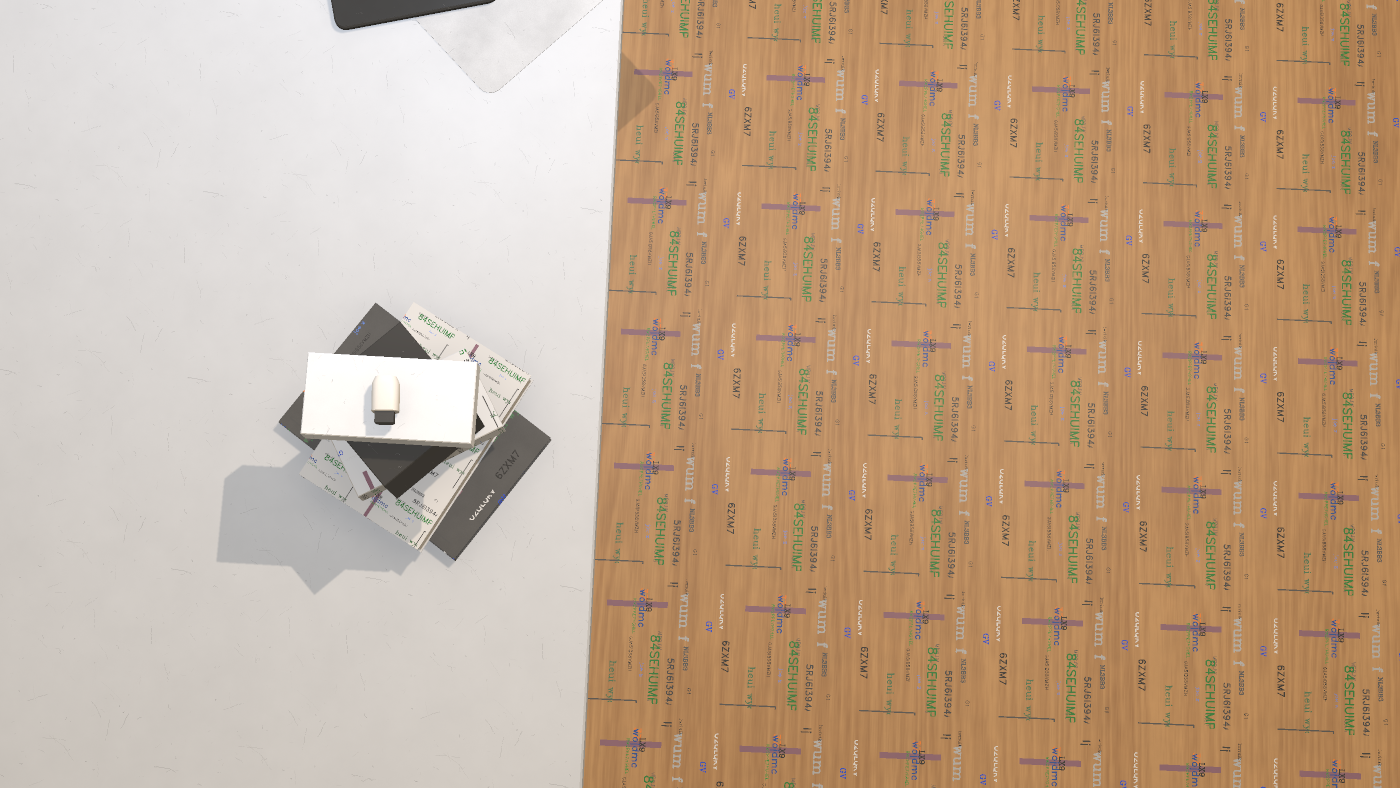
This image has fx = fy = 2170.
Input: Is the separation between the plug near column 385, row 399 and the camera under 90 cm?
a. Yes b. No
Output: b
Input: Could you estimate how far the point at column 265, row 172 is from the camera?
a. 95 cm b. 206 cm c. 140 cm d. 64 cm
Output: b
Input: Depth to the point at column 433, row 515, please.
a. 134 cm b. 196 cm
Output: b
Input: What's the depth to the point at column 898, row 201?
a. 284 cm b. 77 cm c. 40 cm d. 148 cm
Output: a
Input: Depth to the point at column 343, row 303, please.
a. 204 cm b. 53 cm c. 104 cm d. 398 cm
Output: a
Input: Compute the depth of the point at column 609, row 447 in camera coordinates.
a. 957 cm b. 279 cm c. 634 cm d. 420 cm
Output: b
